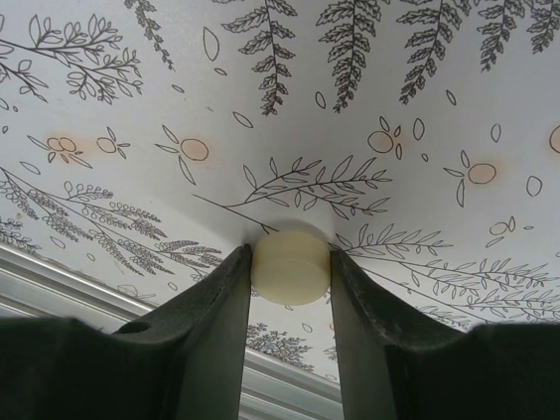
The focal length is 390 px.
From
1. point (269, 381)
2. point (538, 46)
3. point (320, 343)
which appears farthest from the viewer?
point (269, 381)

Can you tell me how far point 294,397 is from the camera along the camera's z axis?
0.786 ft

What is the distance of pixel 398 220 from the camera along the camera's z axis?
133 millimetres

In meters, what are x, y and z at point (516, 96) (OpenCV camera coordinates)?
(0.063, -0.030, 0.100)

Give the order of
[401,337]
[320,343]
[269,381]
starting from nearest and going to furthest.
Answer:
[401,337] < [320,343] < [269,381]

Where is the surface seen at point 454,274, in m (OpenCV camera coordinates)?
(0.068, 0.025, 0.150)

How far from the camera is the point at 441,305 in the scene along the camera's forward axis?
0.536 ft

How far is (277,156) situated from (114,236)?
7.5 centimetres

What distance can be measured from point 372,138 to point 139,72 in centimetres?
6.7

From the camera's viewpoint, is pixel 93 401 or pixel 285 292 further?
pixel 285 292

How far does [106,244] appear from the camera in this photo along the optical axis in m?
0.155

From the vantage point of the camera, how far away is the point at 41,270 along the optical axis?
171mm

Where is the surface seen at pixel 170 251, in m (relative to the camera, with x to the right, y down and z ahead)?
(-0.043, 0.016, 0.155)

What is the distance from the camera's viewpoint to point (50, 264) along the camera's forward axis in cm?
16.8

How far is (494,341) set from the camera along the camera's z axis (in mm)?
33

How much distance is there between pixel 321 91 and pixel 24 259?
0.144 meters

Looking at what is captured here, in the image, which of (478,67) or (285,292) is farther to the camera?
(285,292)

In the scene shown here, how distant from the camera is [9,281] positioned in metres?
0.179

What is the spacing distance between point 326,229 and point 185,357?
89 mm

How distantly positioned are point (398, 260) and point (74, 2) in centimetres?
12.9

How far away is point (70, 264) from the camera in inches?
6.55

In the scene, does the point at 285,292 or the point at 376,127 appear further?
the point at 285,292

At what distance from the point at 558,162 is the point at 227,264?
0.105 m
